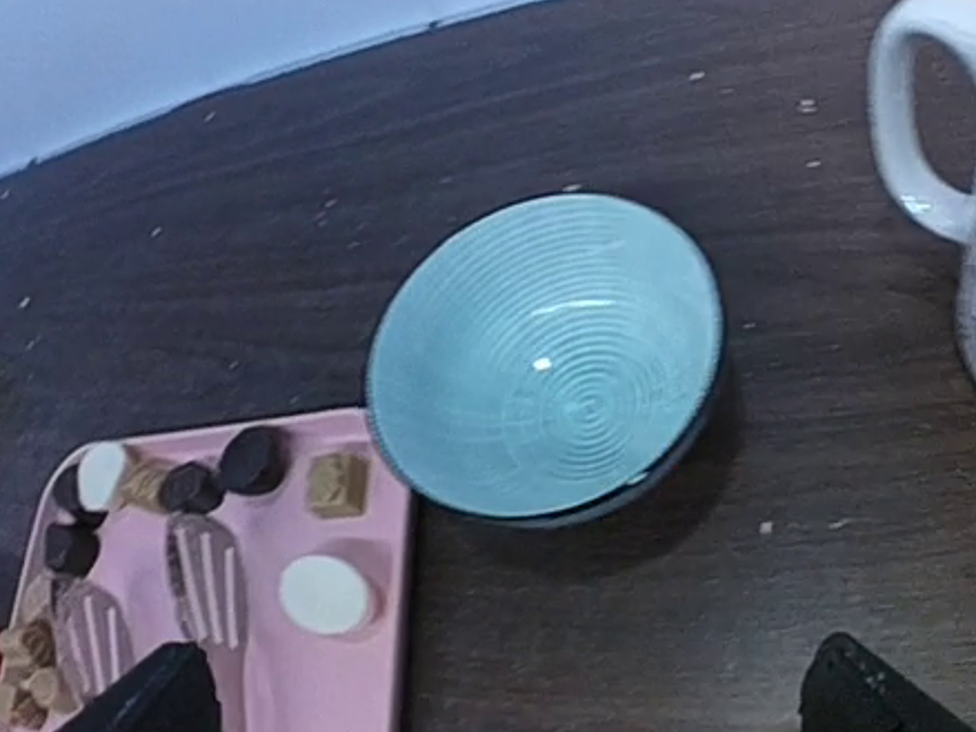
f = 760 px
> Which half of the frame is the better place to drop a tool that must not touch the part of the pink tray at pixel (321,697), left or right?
right
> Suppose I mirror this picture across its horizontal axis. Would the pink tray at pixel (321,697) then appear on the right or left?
left
